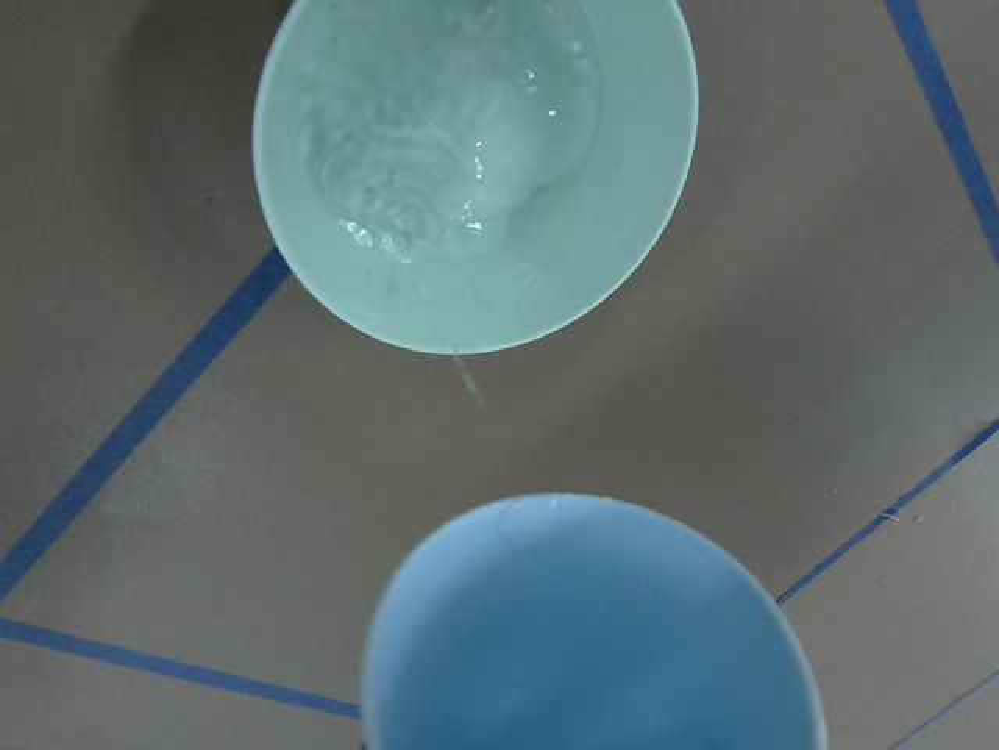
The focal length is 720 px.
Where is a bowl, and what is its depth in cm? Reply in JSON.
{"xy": [473, 163], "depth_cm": 22.9}
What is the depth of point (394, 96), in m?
0.209
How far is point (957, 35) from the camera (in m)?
0.263
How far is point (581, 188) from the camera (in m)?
0.237
